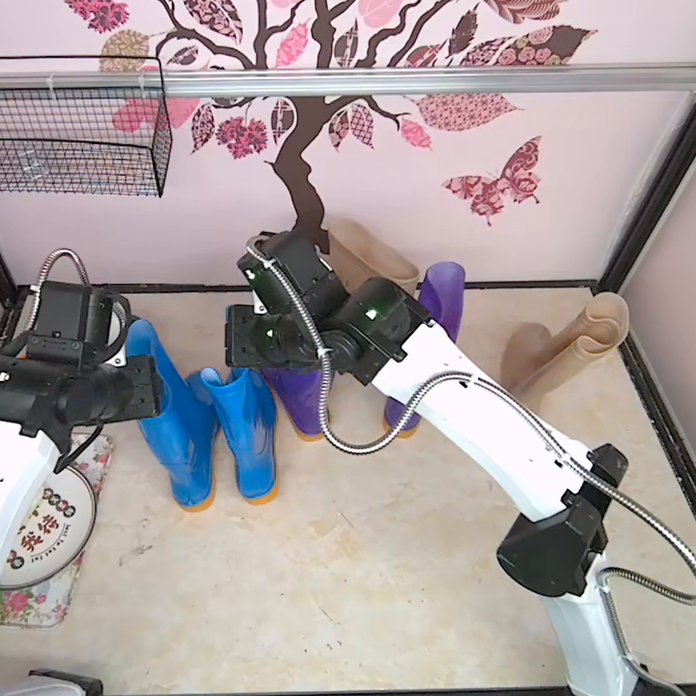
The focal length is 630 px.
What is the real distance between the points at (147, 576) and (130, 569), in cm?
2.5
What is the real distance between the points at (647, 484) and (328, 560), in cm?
51.3
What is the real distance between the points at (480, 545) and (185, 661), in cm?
43.5
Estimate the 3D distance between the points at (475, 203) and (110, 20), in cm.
67.8
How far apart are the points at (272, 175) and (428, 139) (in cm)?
27.1
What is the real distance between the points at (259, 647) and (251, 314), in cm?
45.0
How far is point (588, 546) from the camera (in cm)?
47.7
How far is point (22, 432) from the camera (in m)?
0.468
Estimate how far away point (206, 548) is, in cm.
90.1
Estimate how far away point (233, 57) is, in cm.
93.1
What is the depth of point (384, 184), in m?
1.129
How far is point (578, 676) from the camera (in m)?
0.642
